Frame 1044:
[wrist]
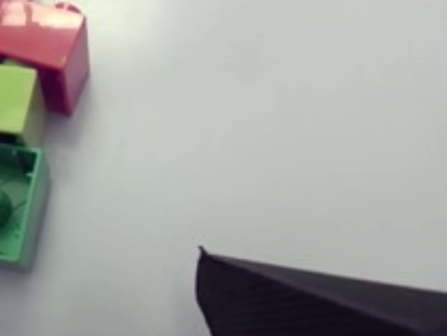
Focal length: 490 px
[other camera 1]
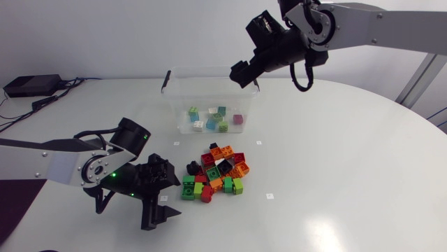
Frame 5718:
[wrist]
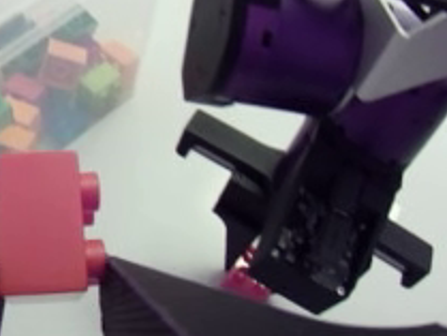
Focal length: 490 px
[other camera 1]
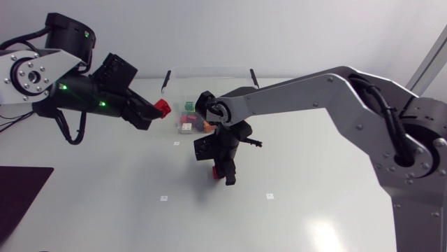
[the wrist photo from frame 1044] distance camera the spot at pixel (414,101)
approx. 18.4 cm
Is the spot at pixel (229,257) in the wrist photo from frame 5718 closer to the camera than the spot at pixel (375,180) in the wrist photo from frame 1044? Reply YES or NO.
NO
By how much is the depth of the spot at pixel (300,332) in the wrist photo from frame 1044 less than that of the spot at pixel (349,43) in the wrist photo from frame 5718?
10.4 cm
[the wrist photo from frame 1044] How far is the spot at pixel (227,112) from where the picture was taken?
approx. 16.3 cm
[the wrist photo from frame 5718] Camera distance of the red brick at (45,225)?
approx. 10.0 cm
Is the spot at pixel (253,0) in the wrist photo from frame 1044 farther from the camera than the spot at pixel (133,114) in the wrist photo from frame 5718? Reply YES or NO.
NO
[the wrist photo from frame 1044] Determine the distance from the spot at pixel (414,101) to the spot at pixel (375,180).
approx. 4.0 cm
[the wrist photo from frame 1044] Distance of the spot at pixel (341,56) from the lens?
approx. 18.1 cm
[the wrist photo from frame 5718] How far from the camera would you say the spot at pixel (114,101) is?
approx. 39.1 cm
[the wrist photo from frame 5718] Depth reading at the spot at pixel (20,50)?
approx. 22.6 cm
